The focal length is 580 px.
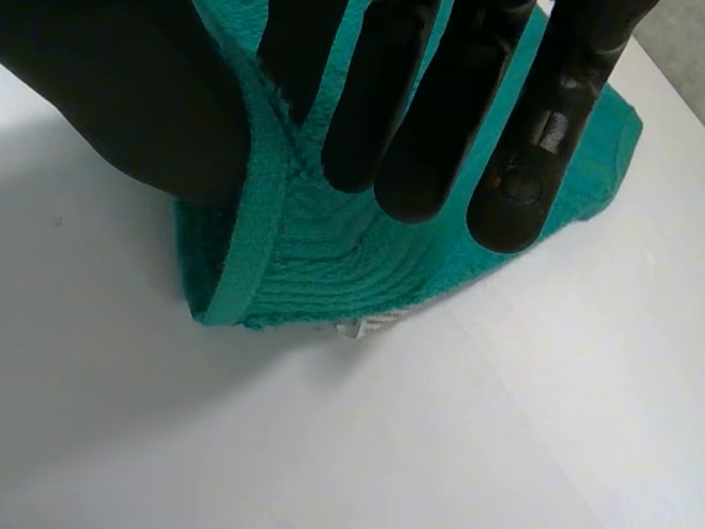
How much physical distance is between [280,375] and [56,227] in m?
0.070

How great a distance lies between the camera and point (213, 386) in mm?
149

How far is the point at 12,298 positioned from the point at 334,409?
0.291 feet

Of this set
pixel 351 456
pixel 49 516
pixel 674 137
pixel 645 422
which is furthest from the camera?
pixel 674 137

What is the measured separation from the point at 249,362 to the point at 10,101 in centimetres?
9.4

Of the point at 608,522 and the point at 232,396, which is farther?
the point at 608,522

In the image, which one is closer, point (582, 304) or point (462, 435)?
point (462, 435)

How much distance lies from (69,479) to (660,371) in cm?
26.1

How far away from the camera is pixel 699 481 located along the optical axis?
264 mm

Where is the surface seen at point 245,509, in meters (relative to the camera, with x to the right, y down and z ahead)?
(-0.026, 0.059, 0.141)

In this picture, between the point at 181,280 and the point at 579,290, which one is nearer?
the point at 181,280

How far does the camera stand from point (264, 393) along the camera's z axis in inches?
6.15

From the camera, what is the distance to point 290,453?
0.154 meters

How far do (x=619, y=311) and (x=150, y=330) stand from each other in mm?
226

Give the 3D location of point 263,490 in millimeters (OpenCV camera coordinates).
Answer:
(-22, 56, 146)

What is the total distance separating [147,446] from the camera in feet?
0.441

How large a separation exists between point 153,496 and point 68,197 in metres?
0.077

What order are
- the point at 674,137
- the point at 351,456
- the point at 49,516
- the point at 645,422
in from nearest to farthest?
the point at 49,516 → the point at 351,456 → the point at 645,422 → the point at 674,137

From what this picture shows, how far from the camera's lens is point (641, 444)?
0.810 feet

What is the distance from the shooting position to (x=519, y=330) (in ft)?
0.756

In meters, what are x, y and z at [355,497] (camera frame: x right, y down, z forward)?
(0.001, 0.063, 0.160)

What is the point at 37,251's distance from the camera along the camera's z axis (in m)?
0.137

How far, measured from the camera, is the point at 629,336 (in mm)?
278
